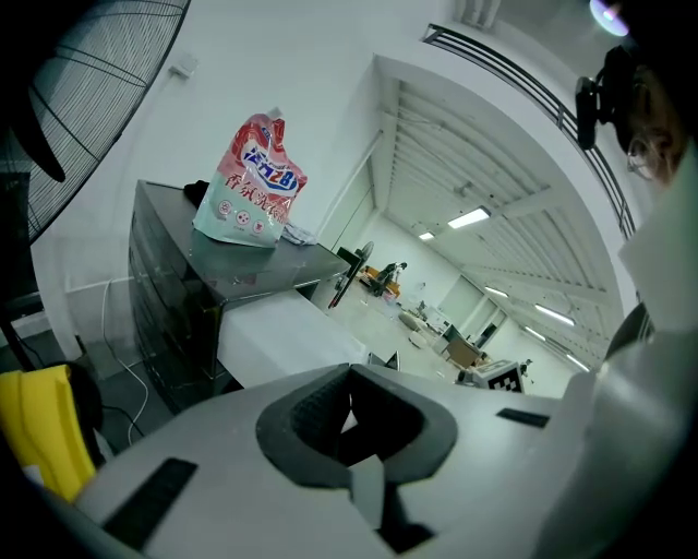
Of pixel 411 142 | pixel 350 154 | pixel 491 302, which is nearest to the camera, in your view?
pixel 350 154

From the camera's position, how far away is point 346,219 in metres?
3.427

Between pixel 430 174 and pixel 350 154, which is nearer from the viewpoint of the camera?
pixel 350 154

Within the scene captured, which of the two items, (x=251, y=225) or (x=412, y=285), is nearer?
(x=251, y=225)

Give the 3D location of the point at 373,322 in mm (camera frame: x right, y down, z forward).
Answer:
(580, 840, 3421)

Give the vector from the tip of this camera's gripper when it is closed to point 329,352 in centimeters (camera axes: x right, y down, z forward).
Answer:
(-3.2, 4.7, 12.0)

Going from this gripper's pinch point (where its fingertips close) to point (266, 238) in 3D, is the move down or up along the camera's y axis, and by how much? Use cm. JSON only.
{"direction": "up", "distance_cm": 13.8}

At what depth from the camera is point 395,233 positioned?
5.192 metres

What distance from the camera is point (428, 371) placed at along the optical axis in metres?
2.738

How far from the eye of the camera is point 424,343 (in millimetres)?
3855

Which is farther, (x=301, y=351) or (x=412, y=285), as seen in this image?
(x=412, y=285)

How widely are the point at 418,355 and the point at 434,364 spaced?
492 millimetres

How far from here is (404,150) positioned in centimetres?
212.5

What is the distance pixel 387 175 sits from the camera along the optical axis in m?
3.011

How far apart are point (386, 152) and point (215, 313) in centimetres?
316.3

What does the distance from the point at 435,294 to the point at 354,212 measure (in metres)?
3.756

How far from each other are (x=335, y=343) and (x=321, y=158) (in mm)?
1528

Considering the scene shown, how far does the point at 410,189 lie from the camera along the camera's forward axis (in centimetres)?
317.9

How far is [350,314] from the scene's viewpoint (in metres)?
3.170

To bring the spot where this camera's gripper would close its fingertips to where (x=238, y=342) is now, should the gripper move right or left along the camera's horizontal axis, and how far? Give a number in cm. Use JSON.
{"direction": "left", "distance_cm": 12.9}

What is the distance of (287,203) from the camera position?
30.9 centimetres

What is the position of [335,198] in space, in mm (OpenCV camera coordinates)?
(-140, -1095, 1975)

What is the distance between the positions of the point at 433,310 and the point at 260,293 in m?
6.004

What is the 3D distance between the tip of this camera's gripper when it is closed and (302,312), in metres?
0.181

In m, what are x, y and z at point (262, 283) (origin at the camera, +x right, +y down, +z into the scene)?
(-0.110, 0.000, 0.201)

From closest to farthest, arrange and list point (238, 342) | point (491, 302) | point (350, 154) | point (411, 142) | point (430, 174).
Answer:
point (238, 342) → point (350, 154) → point (411, 142) → point (430, 174) → point (491, 302)

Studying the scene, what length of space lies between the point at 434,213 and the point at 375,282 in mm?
2686
